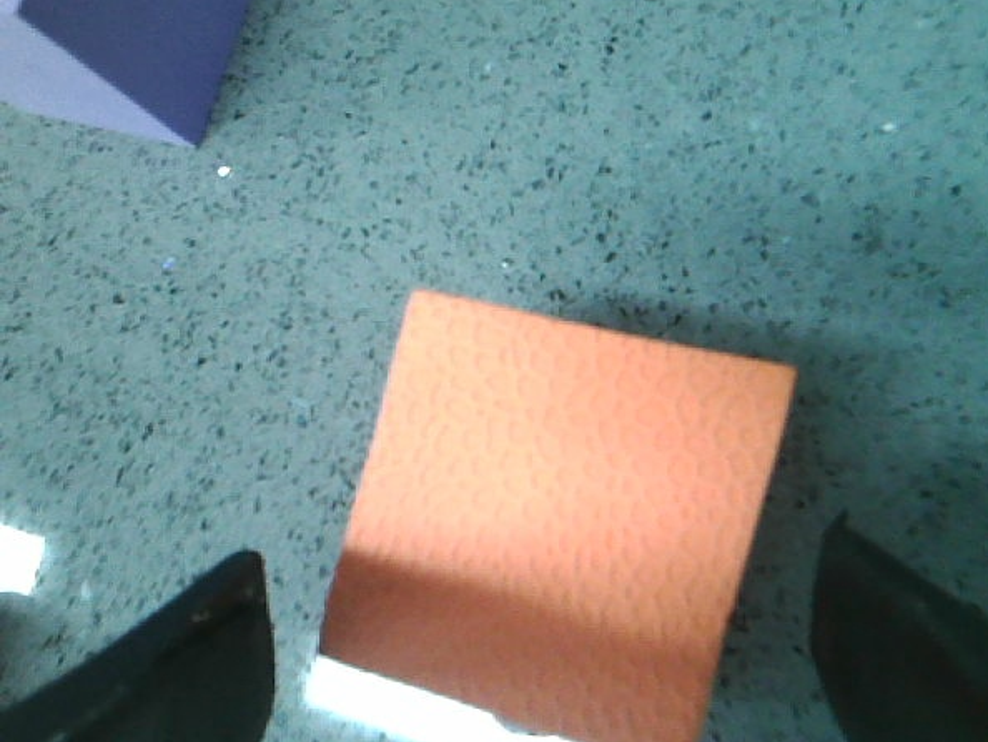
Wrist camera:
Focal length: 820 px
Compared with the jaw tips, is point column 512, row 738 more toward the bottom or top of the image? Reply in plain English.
Point column 512, row 738 is nearer the bottom of the image than the jaw tips.
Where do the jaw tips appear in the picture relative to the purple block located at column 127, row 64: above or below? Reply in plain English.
The jaw tips appear below the purple block located at column 127, row 64 in the picture.
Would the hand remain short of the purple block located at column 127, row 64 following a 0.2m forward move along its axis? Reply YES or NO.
NO
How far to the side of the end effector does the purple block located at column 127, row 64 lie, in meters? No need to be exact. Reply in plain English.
Compared with the fingertips, the purple block located at column 127, row 64 sits off to the side by 0.09m to the left.
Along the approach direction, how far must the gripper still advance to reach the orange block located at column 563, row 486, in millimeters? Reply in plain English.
To be level with the orange block located at column 563, row 486, the gripper must still advance 8mm.
